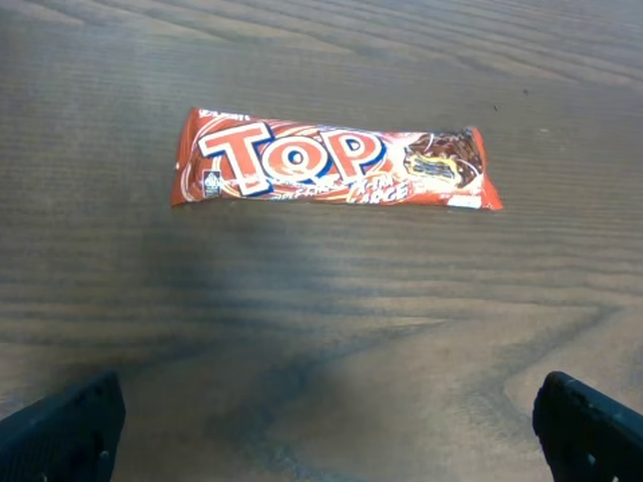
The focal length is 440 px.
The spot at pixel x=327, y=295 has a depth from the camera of 0.204 meters.
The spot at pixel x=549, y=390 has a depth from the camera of 0.089 meters.
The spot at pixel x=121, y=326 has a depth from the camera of 0.175 meters.
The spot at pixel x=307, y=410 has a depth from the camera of 0.179 meters.
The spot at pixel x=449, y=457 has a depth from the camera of 0.185 meters.
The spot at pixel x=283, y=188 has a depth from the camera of 0.212 meters.
